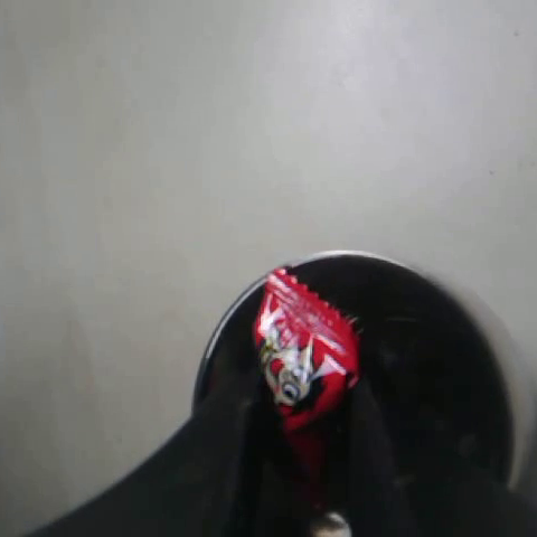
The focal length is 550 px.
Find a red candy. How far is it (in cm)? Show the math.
Location: (305, 341)
Endpoints: (261, 359), (349, 323)
Apparent size = sqrt((349 - 261)**2 + (359 - 323)**2) = 95 px
Actual size ~ 1.7 cm
Distance = focal length * actual size / apparent size = 550 * 1.7 / 95 = 9.8 cm
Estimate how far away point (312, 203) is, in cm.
21.0
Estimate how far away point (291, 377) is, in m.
0.098
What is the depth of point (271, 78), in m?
0.230
